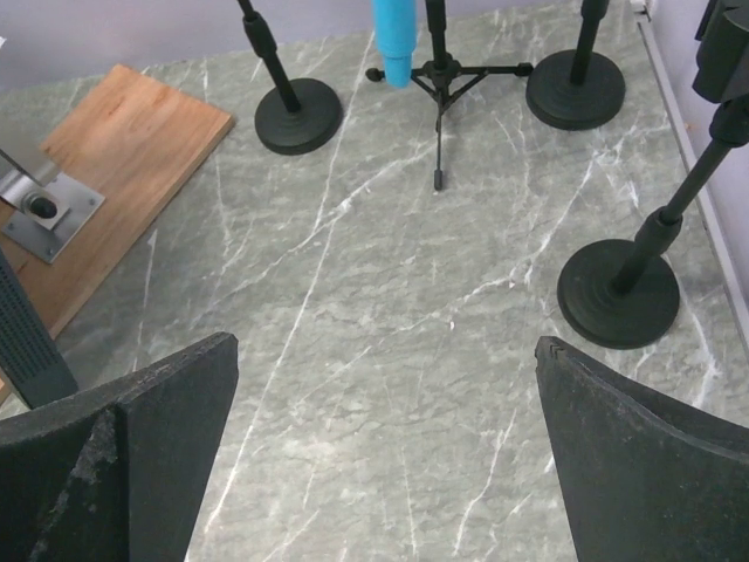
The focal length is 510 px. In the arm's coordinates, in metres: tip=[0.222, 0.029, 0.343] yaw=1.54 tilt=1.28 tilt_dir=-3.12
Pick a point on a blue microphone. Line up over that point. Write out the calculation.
Blue microphone: at (389, 28)
Going straight down, the gripper lands at: (458, 445)
Offset right in the image ≈ -0.028 m
Offset up in the image ≈ 0.276 m
Image right, in the arm's axes = (cos(yaw), sin(yaw)) = (cos(1.54), sin(1.54)) = (0.031, 1.000)
Image up, in the arm's axes = (-sin(yaw), cos(yaw)) = (-1.000, 0.031)
Move = offset right × image right + offset up × image up = -0.028 × (0.031, 1.000) + 0.276 × (-1.000, 0.031) = (-0.277, -0.019) m
Goal = tip + move = (0.222, 0.029) + (-0.277, -0.019) = (-0.055, 0.010) m
Distance to move = √((-0.277)² + (-0.019)²) = 0.278 m
Lined up already (within 0.02 m)? 0.278 ≥ 0.02, so no
